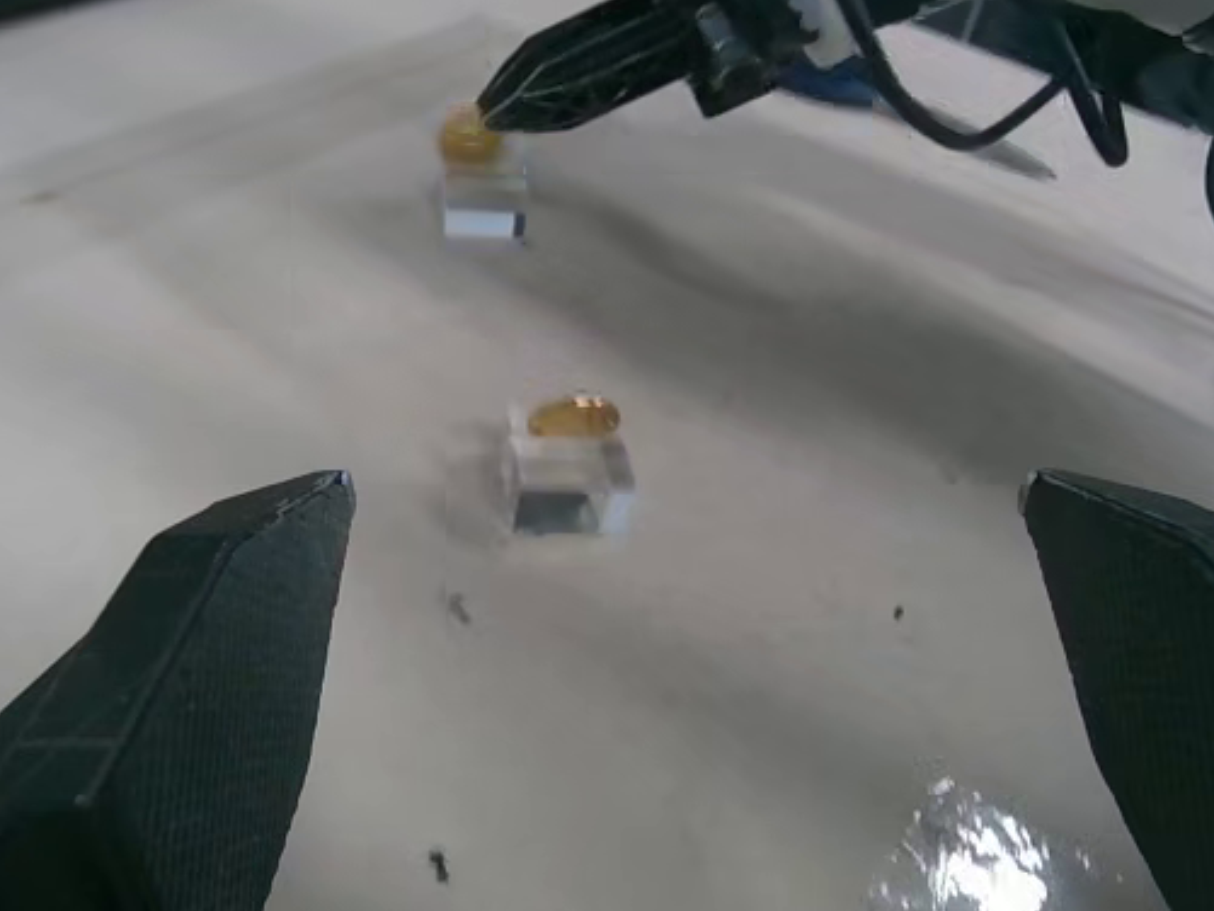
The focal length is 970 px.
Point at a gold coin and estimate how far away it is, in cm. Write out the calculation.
Position in the image: (582, 415)
Edges: (529, 415), (619, 415)
Size in pixels = 619 - 529 = 90 px
Real size: about 2.2 cm
Depth = focal length * real size / size in pixels = 970 * 2.2 / 90 = 23.7 cm
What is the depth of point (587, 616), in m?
0.22
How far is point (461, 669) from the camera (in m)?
0.20
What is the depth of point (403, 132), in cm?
38.1
